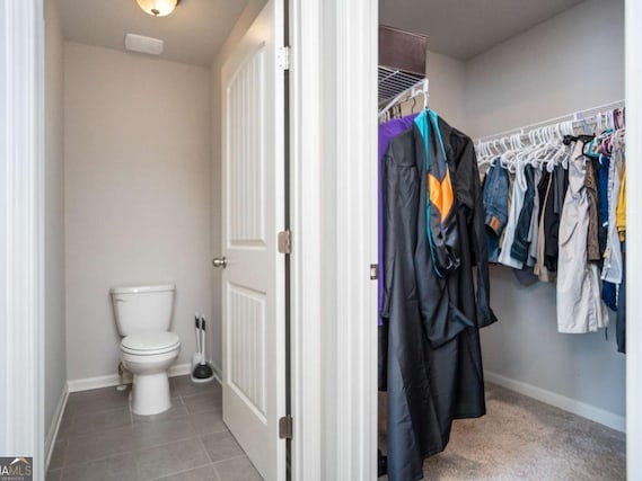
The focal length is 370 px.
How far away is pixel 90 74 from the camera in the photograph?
8.58 ft

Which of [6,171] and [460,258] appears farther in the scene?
[460,258]

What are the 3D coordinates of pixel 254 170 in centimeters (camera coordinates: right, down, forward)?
(-30, -31, 167)

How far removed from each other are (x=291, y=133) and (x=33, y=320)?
975 millimetres

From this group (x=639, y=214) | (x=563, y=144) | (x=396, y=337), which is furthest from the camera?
(x=563, y=144)

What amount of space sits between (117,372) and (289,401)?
1823 millimetres

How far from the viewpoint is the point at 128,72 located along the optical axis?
2.72m

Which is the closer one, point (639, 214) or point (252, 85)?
point (639, 214)

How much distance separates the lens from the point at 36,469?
0.96m

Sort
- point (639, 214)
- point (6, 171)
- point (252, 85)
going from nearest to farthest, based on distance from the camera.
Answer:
point (639, 214) < point (6, 171) < point (252, 85)

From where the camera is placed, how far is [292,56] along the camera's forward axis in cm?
140

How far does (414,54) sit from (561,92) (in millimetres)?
1236

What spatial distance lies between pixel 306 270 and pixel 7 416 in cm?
89

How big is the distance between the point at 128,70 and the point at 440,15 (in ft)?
7.17

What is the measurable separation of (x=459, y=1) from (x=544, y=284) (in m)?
1.78

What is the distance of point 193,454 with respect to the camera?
1790mm

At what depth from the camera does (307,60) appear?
1.35 meters

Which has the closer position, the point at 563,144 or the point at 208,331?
the point at 563,144

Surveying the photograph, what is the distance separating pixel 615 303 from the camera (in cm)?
173

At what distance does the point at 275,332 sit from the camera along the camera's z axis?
57.0 inches

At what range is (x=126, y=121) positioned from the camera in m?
2.73

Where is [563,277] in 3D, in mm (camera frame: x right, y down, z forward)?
(1231, 189, 1895)

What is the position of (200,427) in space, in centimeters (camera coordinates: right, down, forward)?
(-66, 103, 205)
